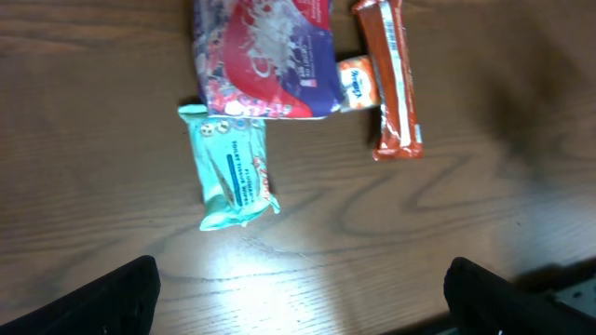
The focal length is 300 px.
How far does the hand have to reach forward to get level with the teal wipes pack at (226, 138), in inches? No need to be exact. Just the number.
8

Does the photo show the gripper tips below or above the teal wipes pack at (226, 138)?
below

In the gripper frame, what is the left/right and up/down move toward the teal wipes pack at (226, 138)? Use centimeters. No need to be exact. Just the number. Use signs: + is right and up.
-7, -3

